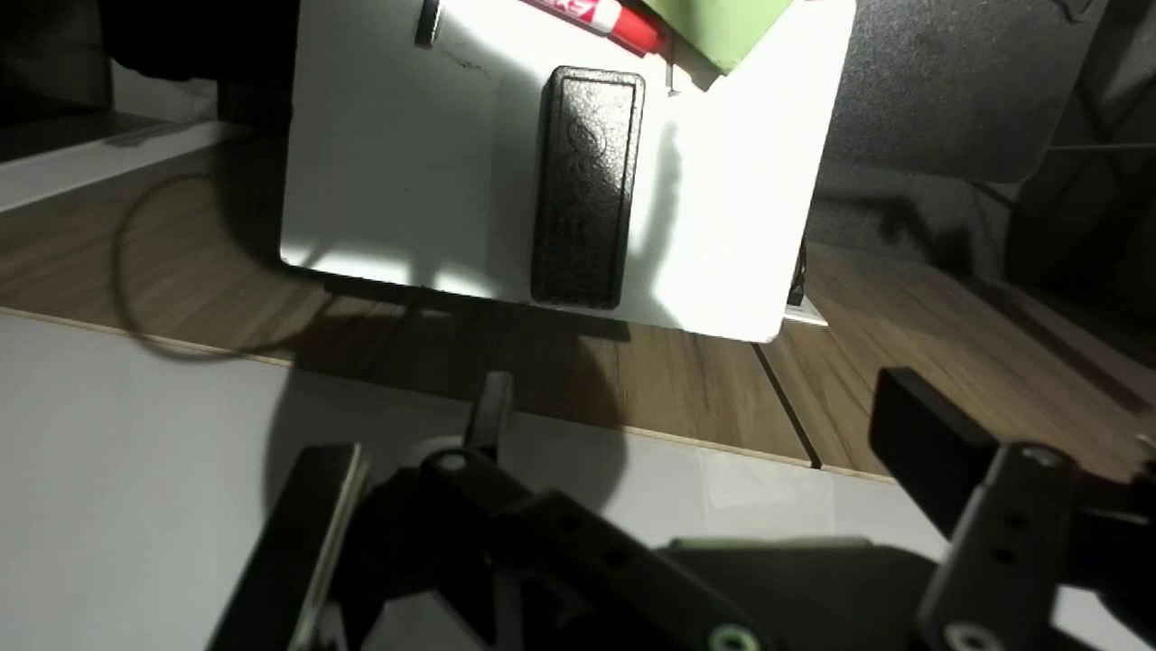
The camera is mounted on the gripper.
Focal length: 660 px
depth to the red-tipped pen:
350 mm.
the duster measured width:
54 mm.
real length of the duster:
132 mm.
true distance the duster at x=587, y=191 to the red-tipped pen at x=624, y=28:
87 mm.
